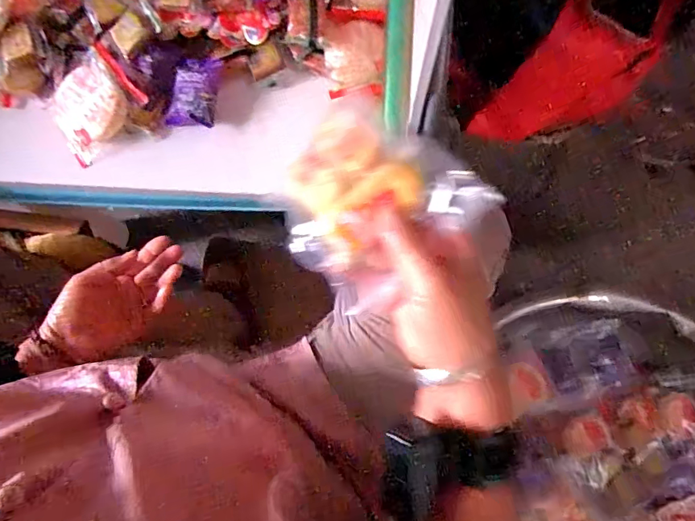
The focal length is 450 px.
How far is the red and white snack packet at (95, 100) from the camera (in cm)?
52.5
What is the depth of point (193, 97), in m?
0.518
